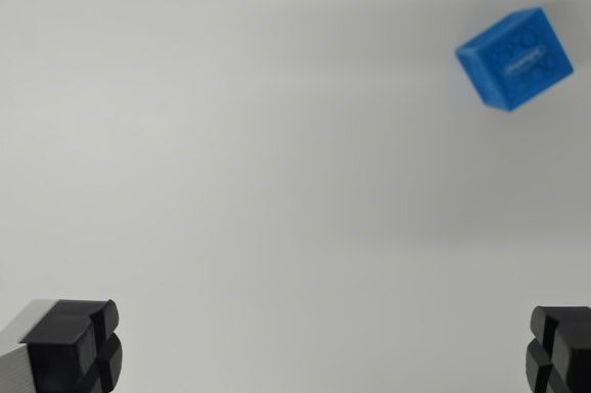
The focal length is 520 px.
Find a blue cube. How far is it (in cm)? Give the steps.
Pixel: (514, 58)
Edge pixels: (472, 85), (556, 35)
Size in pixels = sqrt((556 - 472)^2 + (85 - 35)^2) = 98 px
Actual size: about 7.1 cm
Depth = focal length * actual size / size in pixels = 520 * 7.1 / 98 = 37.7 cm
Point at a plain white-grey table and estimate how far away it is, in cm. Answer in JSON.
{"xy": [256, 139], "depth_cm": 42.9}
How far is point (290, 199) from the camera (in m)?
0.44
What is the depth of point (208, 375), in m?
0.48
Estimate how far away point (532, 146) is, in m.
0.44
